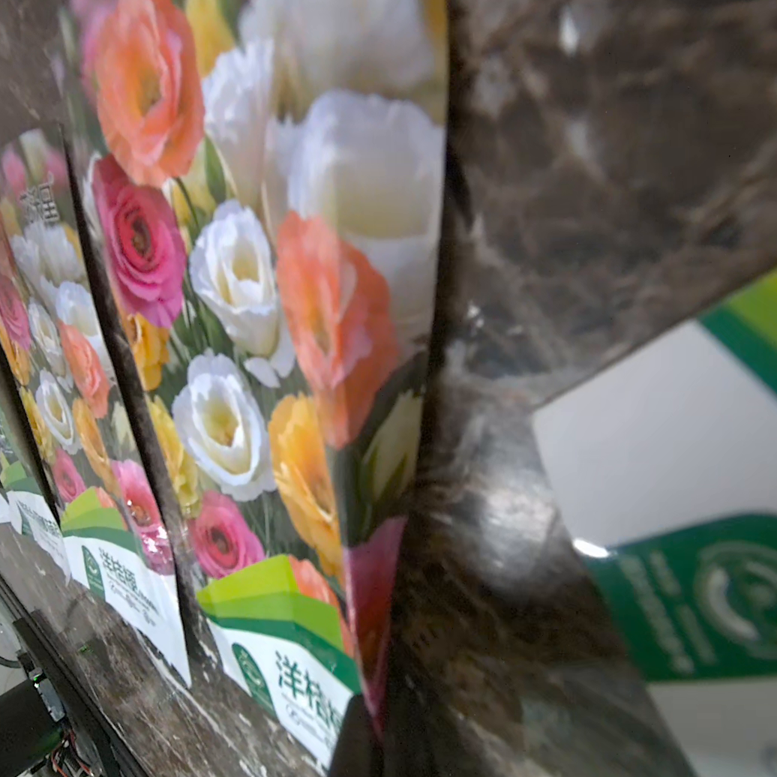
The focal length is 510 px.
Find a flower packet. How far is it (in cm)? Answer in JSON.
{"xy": [12, 201], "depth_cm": 16.0}
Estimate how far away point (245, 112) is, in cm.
7.8
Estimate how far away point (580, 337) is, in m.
0.060
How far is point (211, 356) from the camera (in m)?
0.110
